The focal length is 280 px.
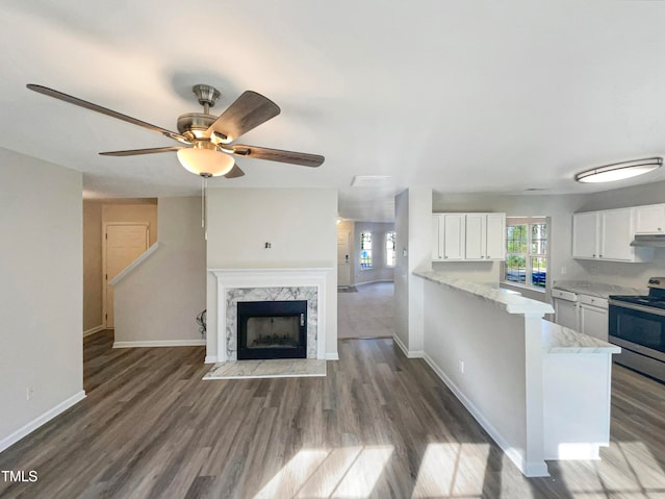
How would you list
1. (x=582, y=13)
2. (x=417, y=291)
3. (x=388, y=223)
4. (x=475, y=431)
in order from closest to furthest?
(x=582, y=13), (x=475, y=431), (x=417, y=291), (x=388, y=223)

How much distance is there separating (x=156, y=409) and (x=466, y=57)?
3.68 meters

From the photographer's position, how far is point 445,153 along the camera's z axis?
2.50 metres

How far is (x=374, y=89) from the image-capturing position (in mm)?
1468

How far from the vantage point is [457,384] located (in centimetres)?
292

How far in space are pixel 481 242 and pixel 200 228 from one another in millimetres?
4491

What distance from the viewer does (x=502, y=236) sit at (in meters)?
4.39

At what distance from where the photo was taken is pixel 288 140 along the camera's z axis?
6.97ft

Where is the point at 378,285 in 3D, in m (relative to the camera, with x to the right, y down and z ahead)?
(1.71, 1.35, 10.38)

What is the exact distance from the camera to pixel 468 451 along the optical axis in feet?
7.01

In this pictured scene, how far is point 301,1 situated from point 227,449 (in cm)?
283

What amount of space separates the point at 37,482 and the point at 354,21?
10.9 ft

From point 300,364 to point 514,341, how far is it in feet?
8.53

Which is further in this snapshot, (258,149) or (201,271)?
(201,271)

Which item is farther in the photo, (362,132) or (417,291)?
(417,291)

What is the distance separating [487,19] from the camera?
102 centimetres

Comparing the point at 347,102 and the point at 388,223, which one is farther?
the point at 388,223

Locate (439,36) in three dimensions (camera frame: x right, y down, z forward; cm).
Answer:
(43, -85, 111)

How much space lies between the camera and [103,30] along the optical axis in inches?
41.6

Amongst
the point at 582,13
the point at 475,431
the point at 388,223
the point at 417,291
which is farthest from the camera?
the point at 388,223

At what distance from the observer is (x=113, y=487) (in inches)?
73.4

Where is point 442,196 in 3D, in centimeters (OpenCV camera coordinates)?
(181, -87, 455)

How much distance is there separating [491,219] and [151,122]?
14.8 feet
